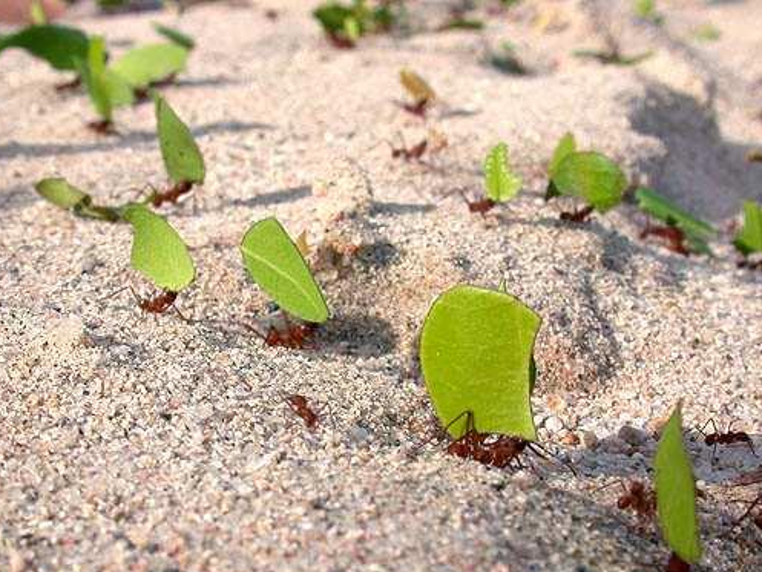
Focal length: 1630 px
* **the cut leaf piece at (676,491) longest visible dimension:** 1.6 centimetres
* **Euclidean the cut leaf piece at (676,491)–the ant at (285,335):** 6.0 centimetres
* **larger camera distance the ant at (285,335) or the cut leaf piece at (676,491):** The ant
